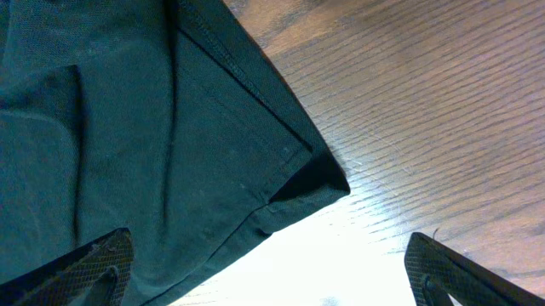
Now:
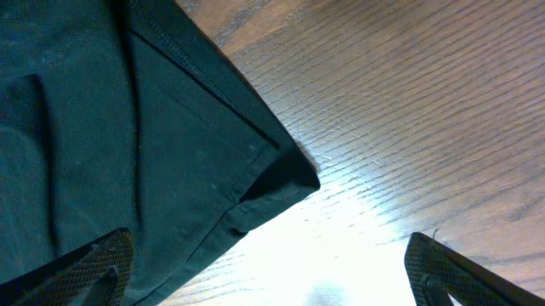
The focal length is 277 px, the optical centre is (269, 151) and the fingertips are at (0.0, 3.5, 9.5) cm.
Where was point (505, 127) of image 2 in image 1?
[535, 142]
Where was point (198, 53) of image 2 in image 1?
[241, 53]
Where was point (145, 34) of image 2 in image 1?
[190, 31]
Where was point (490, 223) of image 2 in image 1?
[512, 236]
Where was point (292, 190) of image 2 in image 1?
[326, 194]
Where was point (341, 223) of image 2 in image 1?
[364, 229]
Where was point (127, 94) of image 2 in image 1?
[166, 90]
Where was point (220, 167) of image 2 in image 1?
[251, 167]
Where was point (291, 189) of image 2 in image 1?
[325, 192]
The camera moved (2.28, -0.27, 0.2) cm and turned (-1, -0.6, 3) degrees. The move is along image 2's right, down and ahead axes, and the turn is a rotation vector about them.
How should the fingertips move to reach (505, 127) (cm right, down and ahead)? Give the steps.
Same point in image 1: (535, 142)
Lens distortion: small
Corrected for the turn = (535, 142) rotated by (1, 0.6, -3) degrees = (540, 123)
Parallax in x = 540 - 505 = 35 px
Pixels from centre = 540 - 269 = 271 px
Depth = (focal length * move right - pixels from centre * move ahead) / parallax = (277 * 2.28 - 271 * 0.2) / 35 = (631.56 - 54.2) / 35 = 577.36 / 35 = 16.5 cm
Right of the camera ~ 14.2 cm
Down from the camera ~ -1.5 cm
From the fingertips = (right, down, depth) - fingertips = (14.2, -1.5, 16.5) - (0.0, 3.5, 9.5) = (14.2, -5.0, 7.0) cm
Between the fingers? no
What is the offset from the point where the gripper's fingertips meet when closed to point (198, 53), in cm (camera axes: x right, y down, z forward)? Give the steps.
Same point in image 1: (241, 53)
Lens distortion: small
Corrected for the turn = (241, 53) rotated by (1, 0.6, -3) degrees = (239, 49)
Parallax in x = 239 - 198 = 41 px
Pixels from centre = 239 - 269 = -30 px
Depth = (focal length * move right - pixels from centre * move ahead) / parallax = (277 * 2.28 - (-30) * 0.2) / 41 = (631.56 - (-6)) / 41 = 637.56 / 41 = 15.6 cm
Right of the camera = (x - centre x) * depth / focal length = (198 - 269) * 15.6 / 277 = -4.0 cm
Down from the camera = (y - centre y) * depth / focal length = (53 - 151) * 15.6 / 277 = -5.5 cm
From the fingertips = (right, down, depth) - fingertips = (-4.0, -5.5, 15.6) - (0.0, 3.5, 9.5) = (-4.0, -9.0, 6.1) cm
Between the fingers? no
